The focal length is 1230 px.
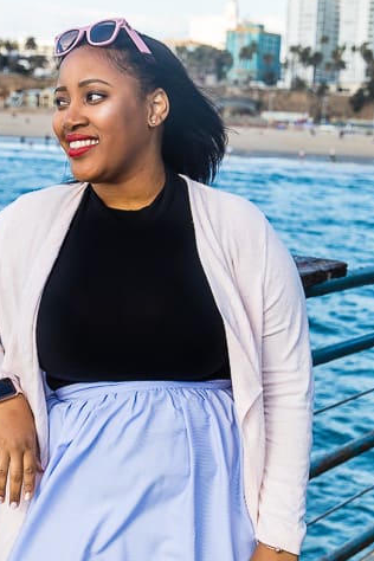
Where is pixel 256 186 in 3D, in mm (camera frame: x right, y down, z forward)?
(3127, -4255, 55667)

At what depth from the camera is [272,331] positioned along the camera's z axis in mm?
2020

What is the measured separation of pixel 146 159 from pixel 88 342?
0.32 meters

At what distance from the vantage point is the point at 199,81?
86.7 inches

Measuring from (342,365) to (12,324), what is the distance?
1560 cm

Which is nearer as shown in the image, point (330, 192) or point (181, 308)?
point (181, 308)

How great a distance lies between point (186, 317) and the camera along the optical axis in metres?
1.95

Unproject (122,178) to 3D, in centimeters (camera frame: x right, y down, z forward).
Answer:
(-10, -17, 200)

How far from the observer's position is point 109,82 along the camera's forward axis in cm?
195

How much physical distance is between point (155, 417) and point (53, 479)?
0.18 m

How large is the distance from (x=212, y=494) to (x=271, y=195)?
49244mm

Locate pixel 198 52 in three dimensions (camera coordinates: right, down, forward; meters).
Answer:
(0.03, -0.51, 2.76)

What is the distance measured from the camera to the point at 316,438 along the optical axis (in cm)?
1306

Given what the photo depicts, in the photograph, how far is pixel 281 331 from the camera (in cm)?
202

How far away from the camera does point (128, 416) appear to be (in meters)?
1.90

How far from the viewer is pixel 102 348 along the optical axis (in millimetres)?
1939

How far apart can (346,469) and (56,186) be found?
9.96 metres

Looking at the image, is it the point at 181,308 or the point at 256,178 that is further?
the point at 256,178

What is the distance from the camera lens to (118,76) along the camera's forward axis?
1.95 meters

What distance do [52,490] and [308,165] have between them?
6825cm

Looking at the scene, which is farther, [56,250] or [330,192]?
[330,192]
